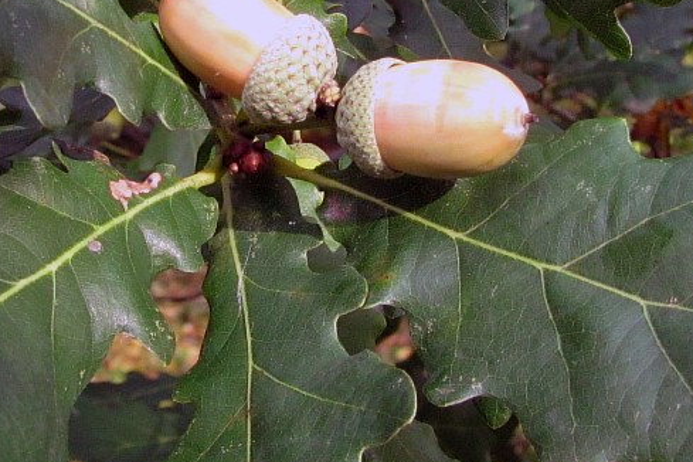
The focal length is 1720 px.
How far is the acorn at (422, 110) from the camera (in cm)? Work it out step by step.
Opposite edges: (335, 115), (532, 119)
Actual size ≈ 2.7 cm
Size in the image = √((532 - 335)² + (119 - 115)²) = 197 px
Depth = focal length · actual size / size in the image = 1720 · 2.7 / 197 = 23.6 cm
